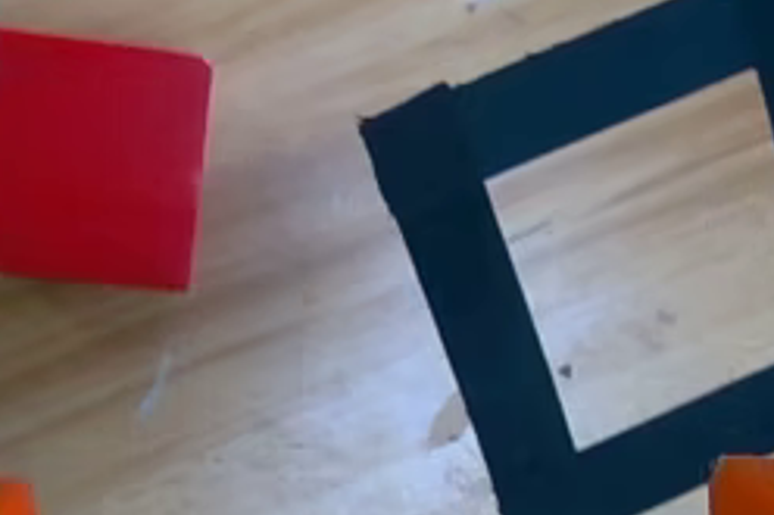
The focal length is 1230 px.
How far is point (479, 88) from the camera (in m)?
0.250
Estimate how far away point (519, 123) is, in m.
0.252
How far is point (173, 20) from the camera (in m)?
0.240
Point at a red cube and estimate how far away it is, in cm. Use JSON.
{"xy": [88, 154], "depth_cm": 20.4}
